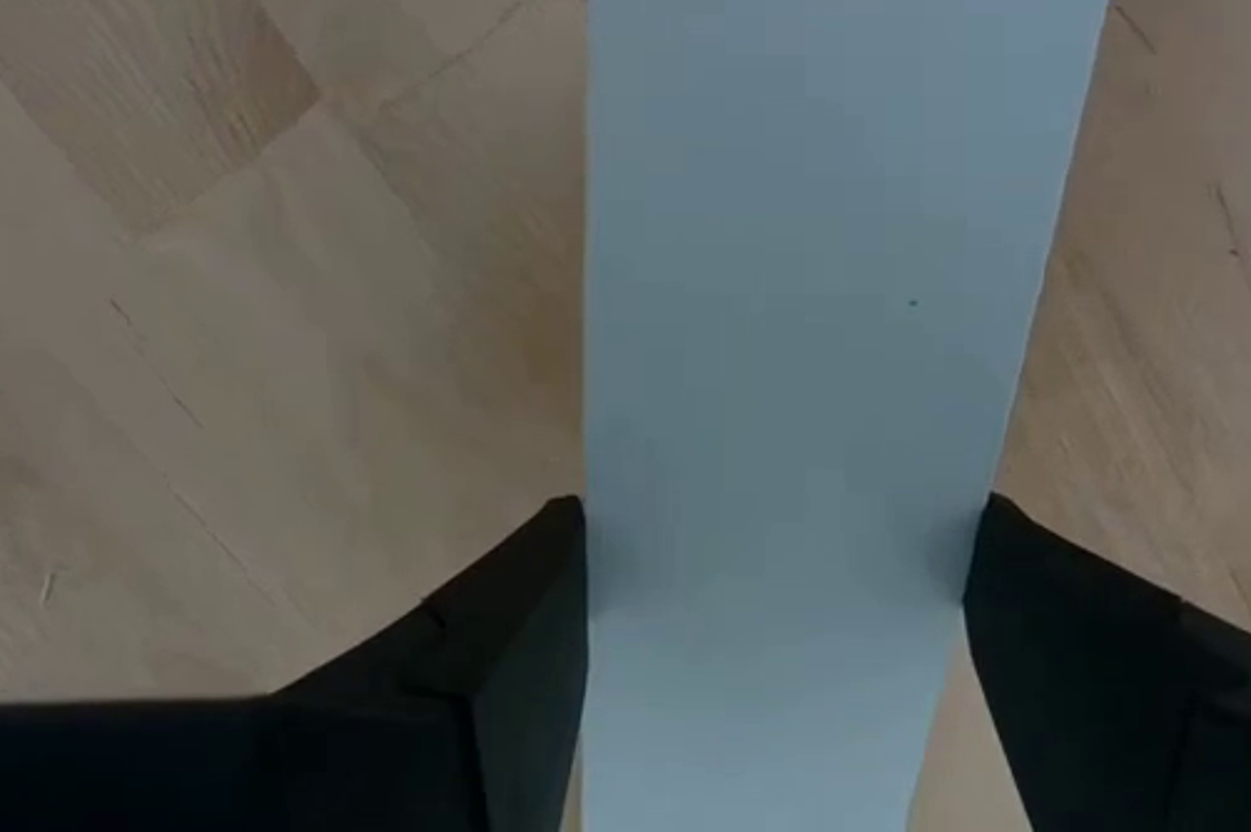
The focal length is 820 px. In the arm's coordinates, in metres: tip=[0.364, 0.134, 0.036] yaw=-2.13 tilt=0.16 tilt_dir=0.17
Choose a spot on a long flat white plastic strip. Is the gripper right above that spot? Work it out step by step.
Long flat white plastic strip: at (836, 310)
Going straight down, the gripper lands at: (768, 524)
Offset right in the picture ≈ 0.007 m
Offset up in the picture ≈ 0.032 m
Picture right, in the arm's axes = (cos(yaw), sin(yaw)) = (cos(-2.13), sin(-2.13)) = (-0.531, -0.848)
Picture up, in the arm's axes = (-sin(yaw), cos(yaw)) = (0.848, -0.531)
Move = offset right × picture right + offset up × picture up = 0.007 × (-0.531, -0.848) + 0.032 × (0.848, -0.531) = (0.023, -0.023) m
Target = tip + move = (0.364, 0.134) + (0.023, -0.023) = (0.387, 0.111) m
Length of the move = √(0.023² + (-0.023)²) = 0.033 m
Lined up (within 0.02 m)? 0.033 ≥ 0.02, so no
